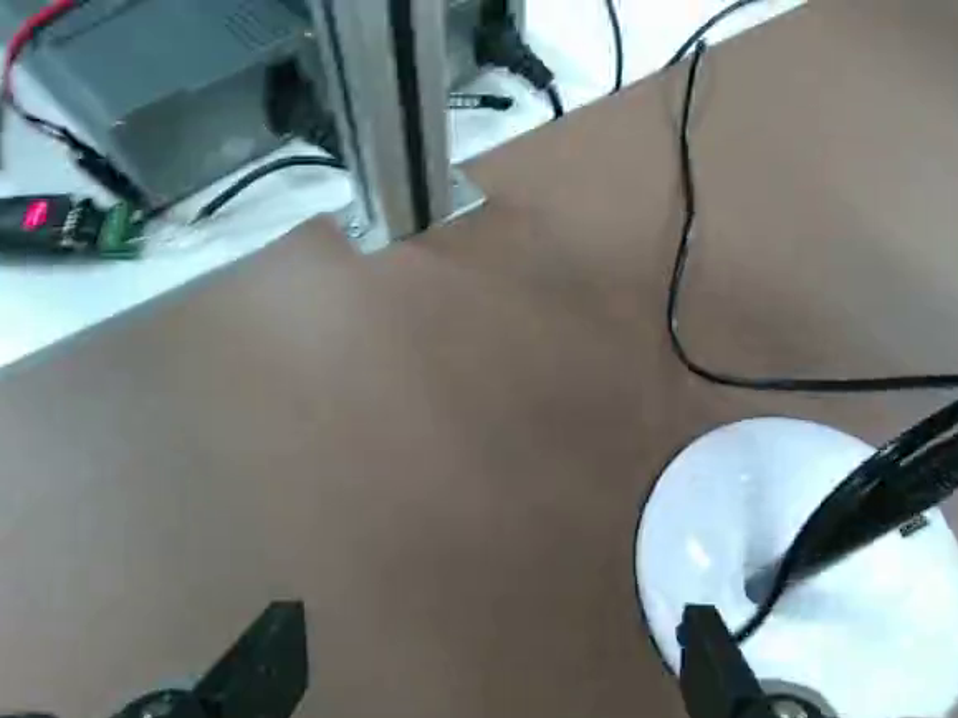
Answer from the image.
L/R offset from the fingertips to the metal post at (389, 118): 5.5 centimeters to the left
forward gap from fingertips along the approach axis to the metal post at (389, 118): 13.8 centimeters
